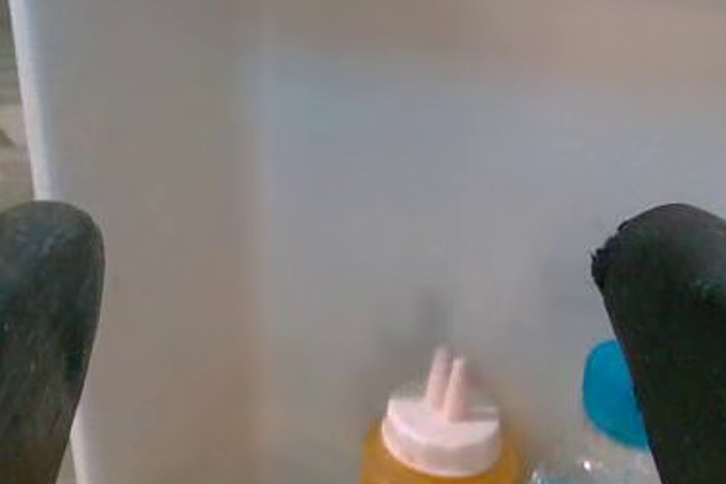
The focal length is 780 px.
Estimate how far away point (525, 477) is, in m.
0.227
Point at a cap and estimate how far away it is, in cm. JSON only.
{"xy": [442, 425], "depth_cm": 22.0}
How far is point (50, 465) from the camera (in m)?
0.080
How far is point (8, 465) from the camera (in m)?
0.069
